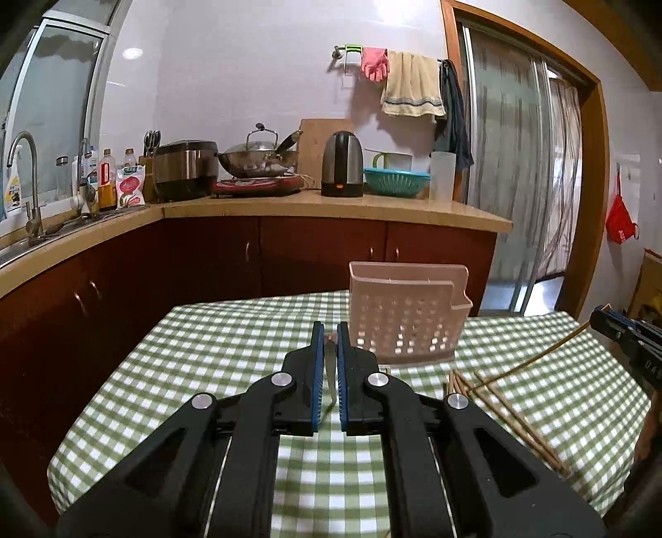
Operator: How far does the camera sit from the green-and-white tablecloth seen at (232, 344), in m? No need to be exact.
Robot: ~0.40 m
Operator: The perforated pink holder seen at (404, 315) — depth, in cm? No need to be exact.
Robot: ~33 cm
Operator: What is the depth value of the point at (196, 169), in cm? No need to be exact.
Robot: ~82 cm
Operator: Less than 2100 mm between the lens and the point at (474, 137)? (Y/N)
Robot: Y
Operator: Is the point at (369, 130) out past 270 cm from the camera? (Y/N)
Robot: N
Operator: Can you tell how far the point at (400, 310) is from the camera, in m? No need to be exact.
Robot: ~0.32 m
